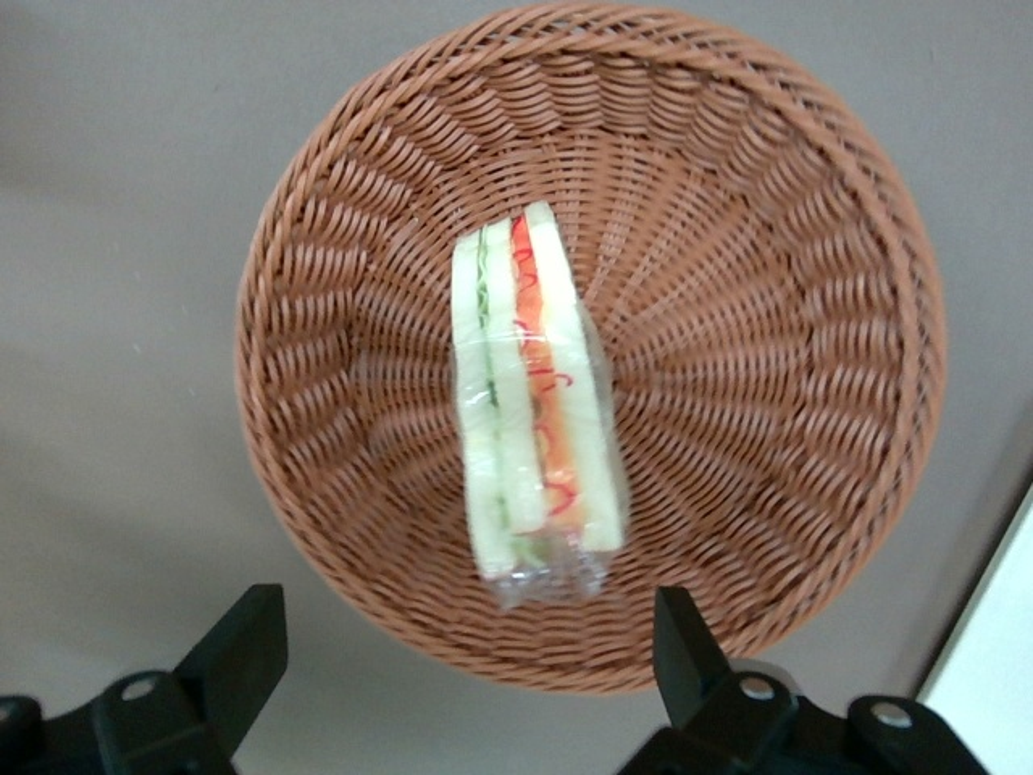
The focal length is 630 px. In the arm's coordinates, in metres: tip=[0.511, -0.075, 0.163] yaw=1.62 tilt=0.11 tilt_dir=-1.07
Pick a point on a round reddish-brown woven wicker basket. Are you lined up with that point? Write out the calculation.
Round reddish-brown woven wicker basket: pixel (757, 242)
Spot straight below the gripper: (494, 531)
Error right in the picture ≈ 0.107 m
Error up in the picture ≈ 0.092 m
Picture right, in the arm's axes = (cos(yaw), sin(yaw)) = (cos(1.62), sin(1.62)) = (-0.049, 0.999)
Picture up, in the arm's axes = (-sin(yaw), cos(yaw)) = (-0.999, -0.049)
Move = error right · picture right + error up · picture up = 0.107 · (-0.049, 0.999) + 0.092 · (-0.999, -0.049) = (-0.097, 0.102) m
Goal = tip + move = (0.511, -0.075) + (-0.097, 0.102) = (0.414, 0.027) m
Distance to move = √((-0.097)² + 0.102²) = 0.141 m
Lined up (within 0.02 m)? 0.141 ≥ 0.02, so no
